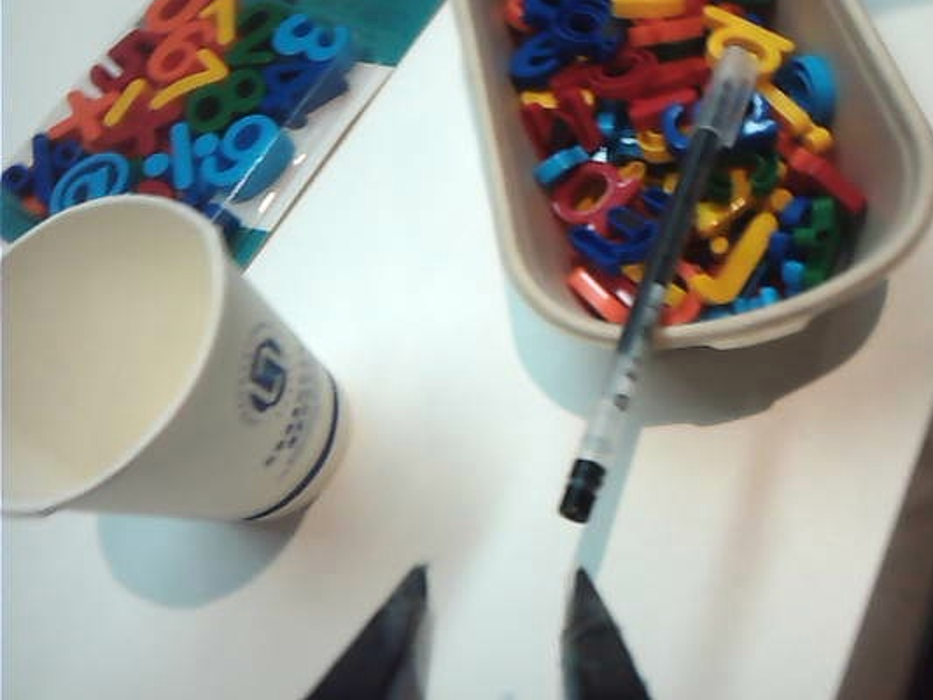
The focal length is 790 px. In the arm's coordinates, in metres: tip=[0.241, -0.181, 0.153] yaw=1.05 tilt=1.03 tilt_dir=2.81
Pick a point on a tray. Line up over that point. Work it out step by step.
Tray: at (911, 149)
Where the gripper would land: (678, 663)
Gap right in the picture ≈ 0.072 m
Gap up in the picture ≈ 0.116 m
Picture right, in the arm's axes = (cos(yaw), sin(yaw)) = (cos(1.05), sin(1.05)) = (0.498, 0.867)
Picture up, in the arm's axes = (-sin(yaw), cos(yaw)) = (-0.867, 0.498)
Move = gap right · picture right + gap up · picture up = 0.072 · (0.498, 0.867) + 0.116 · (-0.867, 0.498) = (-0.065, 0.120) m
Goal = tip + move = (0.241, -0.181) + (-0.065, 0.120) = (0.176, -0.061) m
Length of the move = √((-0.065)² + 0.120²) = 0.136 m
Lined up before the move (within 0.02 m)? 0.136 ≥ 0.02, so no
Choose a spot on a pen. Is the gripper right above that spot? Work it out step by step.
Pen: at (660, 272)
Where the gripper would land: (678, 663)
Gap right in the picture ≈ 0.009 m (measured parallel to the ground, though from here the point appears left of the landing spot)
Gap up in the picture ≈ 0.082 m
Picture right, in the arm's axes = (cos(yaw), sin(yaw)) = (cos(1.05), sin(1.05)) = (0.498, 0.867)
Picture up, in the arm's axes = (-sin(yaw), cos(yaw)) = (-0.867, 0.498)
Move = gap right · picture right + gap up · picture up = 0.009 · (0.498, 0.867) + 0.082 · (-0.867, 0.498) = (-0.067, 0.049) m
Goal = tip + move = (0.241, -0.181) + (-0.067, 0.049) = (0.174, -0.132) m
Length of the move = √((-0.067)² + 0.049²) = 0.083 m
Lined up (within 0.02 m)? 0.083 ≥ 0.02, so no
